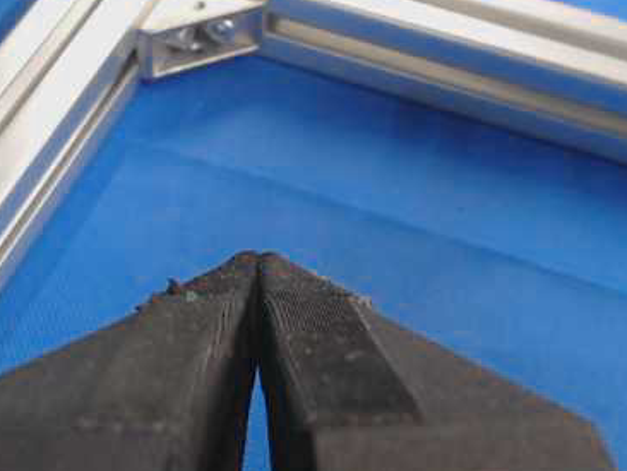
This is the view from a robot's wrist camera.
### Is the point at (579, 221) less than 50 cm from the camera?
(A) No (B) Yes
(B) Yes

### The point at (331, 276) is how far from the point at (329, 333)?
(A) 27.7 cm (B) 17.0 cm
(B) 17.0 cm

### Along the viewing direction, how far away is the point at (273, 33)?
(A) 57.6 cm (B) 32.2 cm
(B) 32.2 cm

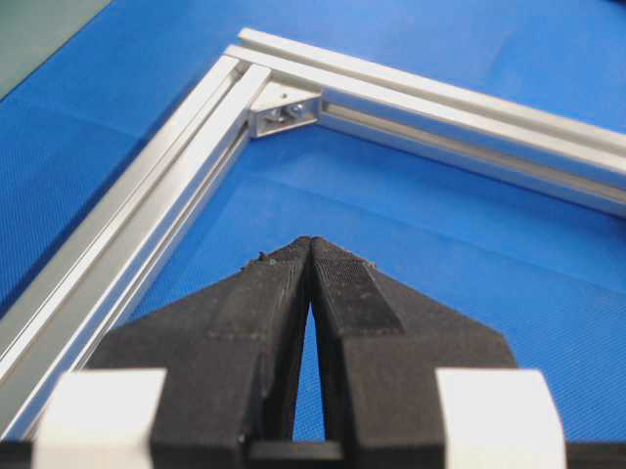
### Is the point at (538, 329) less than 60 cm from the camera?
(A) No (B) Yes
(B) Yes

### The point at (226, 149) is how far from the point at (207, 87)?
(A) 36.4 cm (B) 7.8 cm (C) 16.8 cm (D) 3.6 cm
(D) 3.6 cm

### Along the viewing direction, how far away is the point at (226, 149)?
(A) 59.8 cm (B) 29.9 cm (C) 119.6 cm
(B) 29.9 cm

